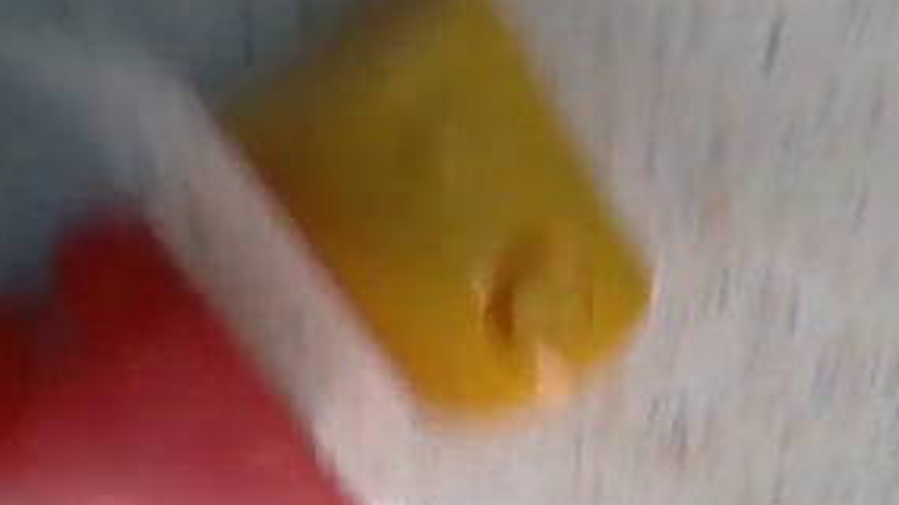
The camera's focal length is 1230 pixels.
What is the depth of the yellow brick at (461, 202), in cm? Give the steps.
Actual size ≈ 3.0 cm
Edges: (341, 288), (565, 130)
Size in the image = √((565 − 341)² + (288 − 130)²) = 274 px
Distance = focal length × actual size ÷ size in the image = 1230 × 3.0 ÷ 274 = 13.5 cm
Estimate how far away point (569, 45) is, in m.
0.157
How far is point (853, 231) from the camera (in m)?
0.177
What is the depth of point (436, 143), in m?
0.124
